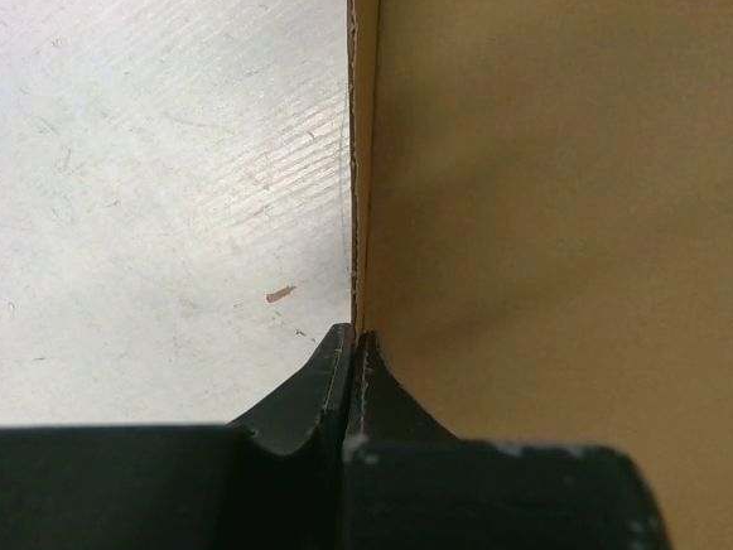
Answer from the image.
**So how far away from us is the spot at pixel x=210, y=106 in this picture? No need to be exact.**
~17 cm

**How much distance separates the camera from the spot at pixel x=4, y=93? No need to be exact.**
~18 cm

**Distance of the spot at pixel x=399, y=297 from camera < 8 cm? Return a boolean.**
False

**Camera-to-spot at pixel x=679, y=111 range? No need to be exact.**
~15 cm

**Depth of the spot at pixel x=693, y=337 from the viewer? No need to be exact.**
~17 cm

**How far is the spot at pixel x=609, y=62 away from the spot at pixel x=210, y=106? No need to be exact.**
~13 cm

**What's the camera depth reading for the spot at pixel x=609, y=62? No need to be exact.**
~15 cm

